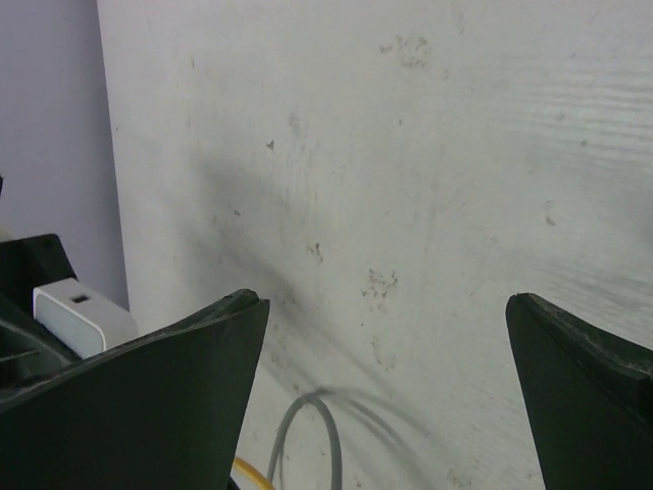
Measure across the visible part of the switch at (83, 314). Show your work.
Real size ≈ 3.7 cm
Endpoints: (65, 343), (98, 293)
Size in pixels = sqrt((98 - 65)^2 + (343 - 293)^2) = 60 px
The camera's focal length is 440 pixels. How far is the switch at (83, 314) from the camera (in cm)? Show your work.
Distance = focal length * real size / size in pixels = 440 * 3.7 / 60 = 27.1 cm
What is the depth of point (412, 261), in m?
0.265
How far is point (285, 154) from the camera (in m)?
0.342
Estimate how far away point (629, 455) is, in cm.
7.5
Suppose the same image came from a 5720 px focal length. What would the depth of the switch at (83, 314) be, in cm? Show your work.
Distance = focal length * real size / size in pixels = 5720 * 3.7 / 60 = 352.7 cm
